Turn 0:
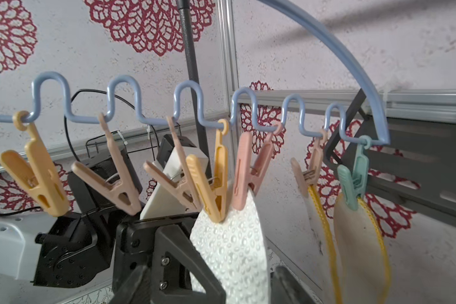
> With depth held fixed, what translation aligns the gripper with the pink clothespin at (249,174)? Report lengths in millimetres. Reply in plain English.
Needs 27 mm right and 5 mm up to point at the pink clothespin at (249,174).
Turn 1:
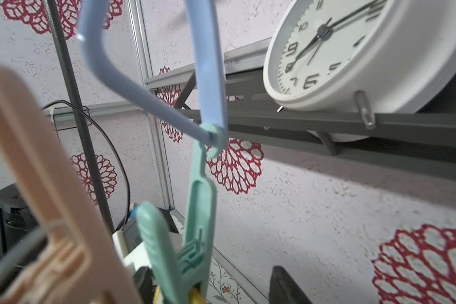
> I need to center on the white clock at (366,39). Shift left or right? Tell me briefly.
Confirmed: right.
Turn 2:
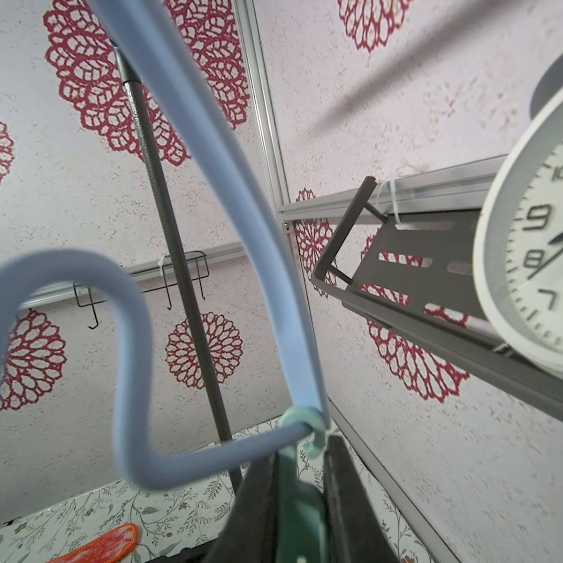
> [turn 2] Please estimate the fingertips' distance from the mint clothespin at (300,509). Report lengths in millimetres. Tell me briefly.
Roughly 28 mm.
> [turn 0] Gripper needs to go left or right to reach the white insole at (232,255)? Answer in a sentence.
The answer is right.
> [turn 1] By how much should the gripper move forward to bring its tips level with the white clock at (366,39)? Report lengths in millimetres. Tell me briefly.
54 mm from the fingertips.
